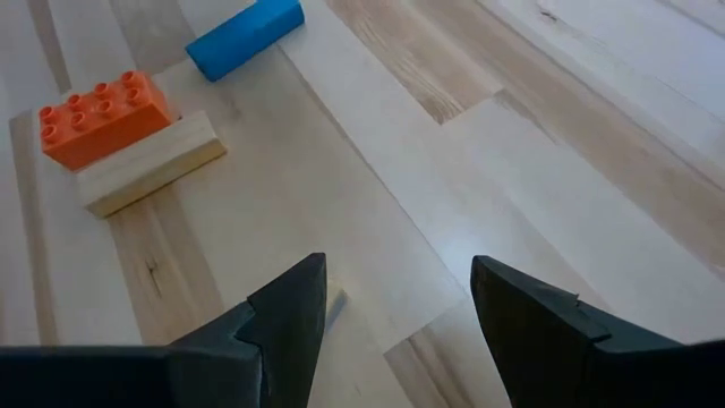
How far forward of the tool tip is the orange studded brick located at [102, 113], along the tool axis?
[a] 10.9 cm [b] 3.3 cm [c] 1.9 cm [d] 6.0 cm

a

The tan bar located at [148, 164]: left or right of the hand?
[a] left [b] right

a

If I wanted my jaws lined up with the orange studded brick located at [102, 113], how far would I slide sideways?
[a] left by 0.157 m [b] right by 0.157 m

a

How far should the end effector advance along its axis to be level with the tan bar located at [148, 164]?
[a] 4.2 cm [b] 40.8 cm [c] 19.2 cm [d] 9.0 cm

d

